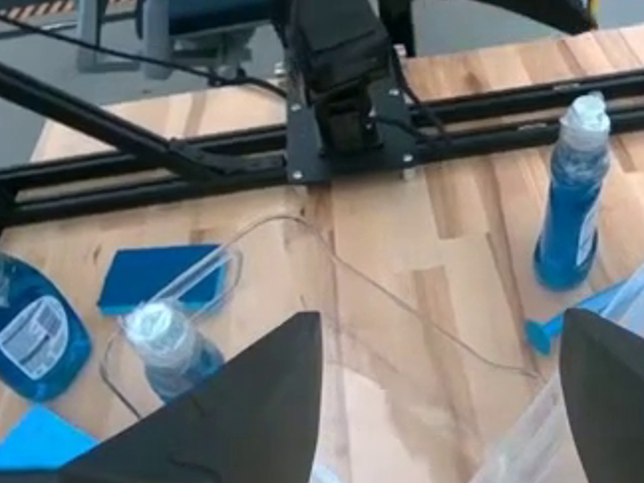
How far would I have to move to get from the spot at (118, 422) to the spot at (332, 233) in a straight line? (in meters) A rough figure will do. about 0.24 m
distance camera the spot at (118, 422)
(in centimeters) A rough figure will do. about 51 cm
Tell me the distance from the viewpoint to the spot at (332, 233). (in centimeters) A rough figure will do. about 60 cm
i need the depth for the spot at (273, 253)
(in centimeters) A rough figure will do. about 60 cm
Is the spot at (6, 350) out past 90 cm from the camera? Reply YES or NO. NO
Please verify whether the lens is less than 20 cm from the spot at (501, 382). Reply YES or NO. NO
